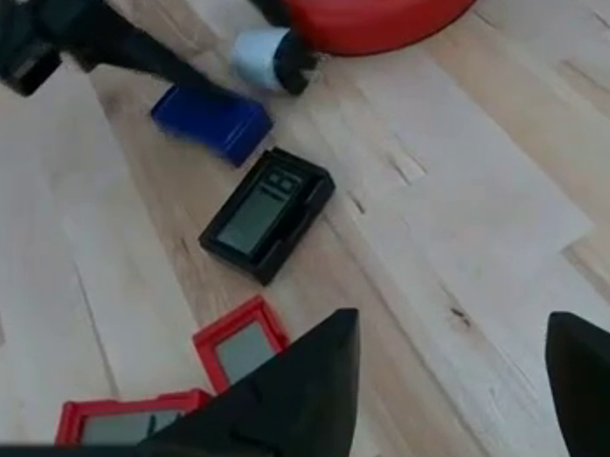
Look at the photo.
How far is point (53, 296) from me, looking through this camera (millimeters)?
Around 308 millimeters
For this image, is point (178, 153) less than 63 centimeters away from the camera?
Yes
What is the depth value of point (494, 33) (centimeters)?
Around 30.5 centimeters
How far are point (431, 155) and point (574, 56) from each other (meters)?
Around 0.095 meters
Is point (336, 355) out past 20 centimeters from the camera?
No
